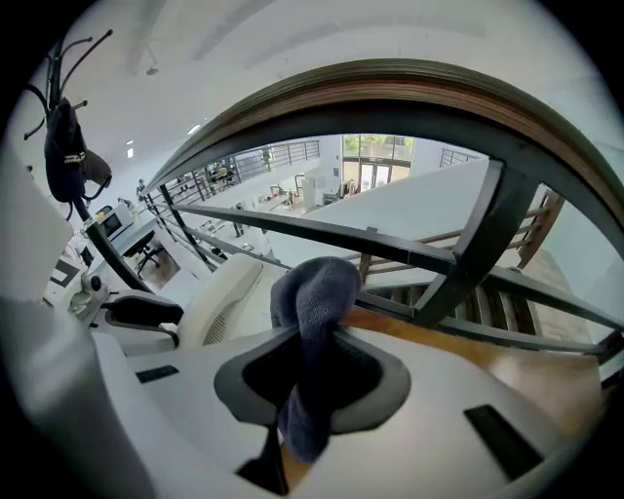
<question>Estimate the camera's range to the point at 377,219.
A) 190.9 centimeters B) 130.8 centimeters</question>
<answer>A</answer>
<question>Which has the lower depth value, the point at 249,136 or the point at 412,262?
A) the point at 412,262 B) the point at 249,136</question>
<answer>B</answer>
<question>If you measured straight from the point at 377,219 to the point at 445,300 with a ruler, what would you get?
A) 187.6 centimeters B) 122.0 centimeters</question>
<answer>A</answer>
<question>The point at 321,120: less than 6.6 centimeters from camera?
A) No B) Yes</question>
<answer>A</answer>
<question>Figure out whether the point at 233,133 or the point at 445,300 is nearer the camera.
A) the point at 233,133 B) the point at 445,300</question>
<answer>A</answer>
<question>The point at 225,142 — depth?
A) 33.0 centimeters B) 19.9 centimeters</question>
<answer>B</answer>
